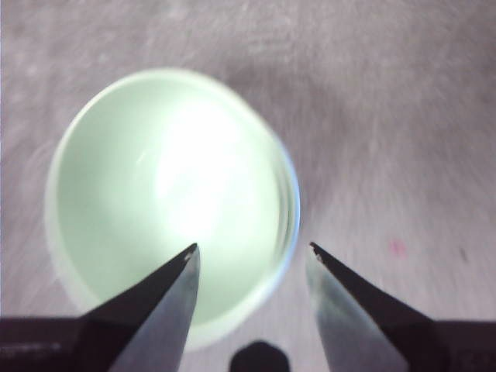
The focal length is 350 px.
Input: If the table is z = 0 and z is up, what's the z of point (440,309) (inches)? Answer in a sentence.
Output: Its height is 0.0 in.
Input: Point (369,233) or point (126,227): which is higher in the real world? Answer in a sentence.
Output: Point (126,227) is higher.
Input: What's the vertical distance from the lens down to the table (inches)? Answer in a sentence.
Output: The camera is at 9.4 in.
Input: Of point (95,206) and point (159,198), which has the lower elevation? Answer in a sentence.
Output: Point (159,198) is lower.
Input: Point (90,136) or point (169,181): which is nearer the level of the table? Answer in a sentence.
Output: Point (169,181) is lower.
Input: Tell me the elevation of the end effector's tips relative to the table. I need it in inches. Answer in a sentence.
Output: The drop is 4.3 in.
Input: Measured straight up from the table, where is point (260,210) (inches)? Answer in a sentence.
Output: Its height is 0.6 in.
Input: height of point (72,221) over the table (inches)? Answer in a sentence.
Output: It's 2.9 in up.
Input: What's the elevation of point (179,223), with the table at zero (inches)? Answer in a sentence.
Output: Its height is 0.6 in.
